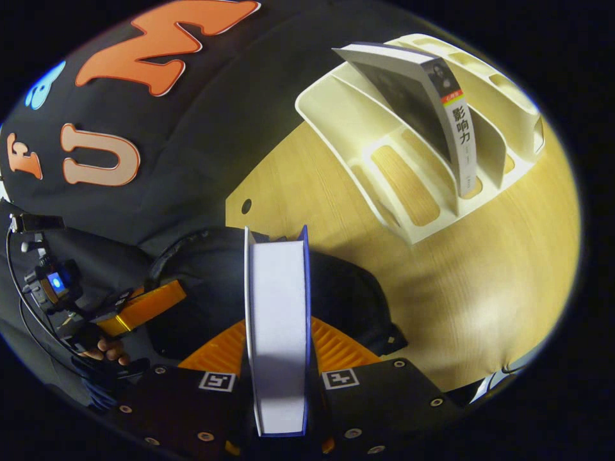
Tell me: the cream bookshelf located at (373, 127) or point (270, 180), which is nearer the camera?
the cream bookshelf located at (373, 127)
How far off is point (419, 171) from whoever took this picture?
around 28.8 cm
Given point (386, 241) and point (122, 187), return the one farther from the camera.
point (122, 187)
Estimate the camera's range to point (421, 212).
around 27.7 cm
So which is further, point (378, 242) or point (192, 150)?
point (192, 150)
